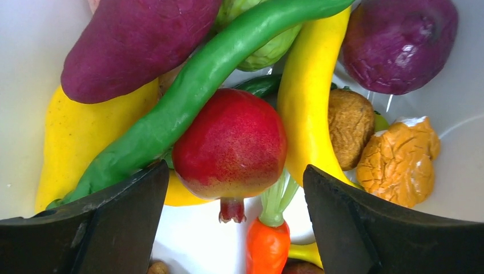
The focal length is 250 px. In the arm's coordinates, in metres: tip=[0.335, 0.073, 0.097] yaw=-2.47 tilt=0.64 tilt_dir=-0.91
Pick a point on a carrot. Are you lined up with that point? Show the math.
Carrot: pixel (267, 240)
Going straight down, the gripper lands at: (234, 170)
Error right in the image ≈ 0.028 m
Error up in the image ≈ -0.081 m
Image right, in the arm's axes = (cos(yaw), sin(yaw)) = (cos(-2.47), sin(-2.47)) = (-0.783, -0.622)
Image up, in the arm's axes = (-sin(yaw), cos(yaw)) = (0.622, -0.783)
Move = error right × image right + error up × image up = 0.028 × (-0.783, -0.622) + (-0.081) × (0.622, -0.783) = (-0.072, 0.046) m
New position = tip + move = (0.335, 0.073) + (-0.072, 0.046) = (0.263, 0.119) m
Distance to move = √((-0.072)² + 0.046²) = 0.085 m
Lined up (within 0.02 m)? 0.085 ≥ 0.02, so no
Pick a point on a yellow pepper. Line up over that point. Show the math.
Yellow pepper: pixel (303, 97)
Going straight down, the gripper lands at: (234, 170)
Error right in the image ≈ 0.045 m
Error up in the image ≈ 0.042 m
Image right, in the arm's axes = (cos(yaw), sin(yaw)) = (cos(-2.47), sin(-2.47)) = (-0.783, -0.622)
Image up, in the arm's axes = (-sin(yaw), cos(yaw)) = (0.622, -0.783)
Move = error right × image right + error up × image up = 0.045 × (-0.783, -0.622) + 0.042 × (0.622, -0.783) = (-0.009, -0.061) m
New position = tip + move = (0.335, 0.073) + (-0.009, -0.061) = (0.326, 0.012) m
Distance to move = √((-0.009)² + (-0.061)²) = 0.062 m
Lined up before moving (within 0.02 m)? 0.062 ≥ 0.02, so no
